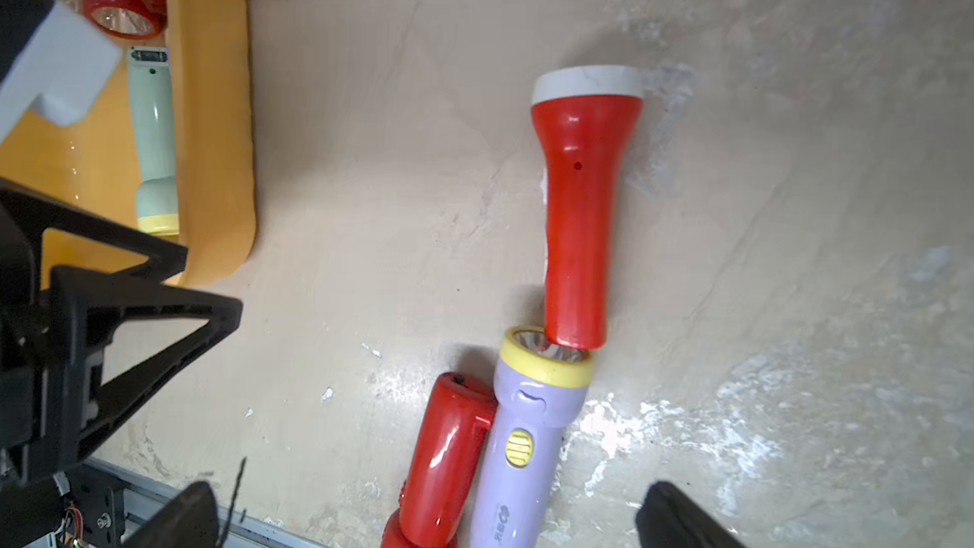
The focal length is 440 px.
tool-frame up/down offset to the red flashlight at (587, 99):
64 millimetres up
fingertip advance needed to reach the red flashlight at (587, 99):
128 millimetres
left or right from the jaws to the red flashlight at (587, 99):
right
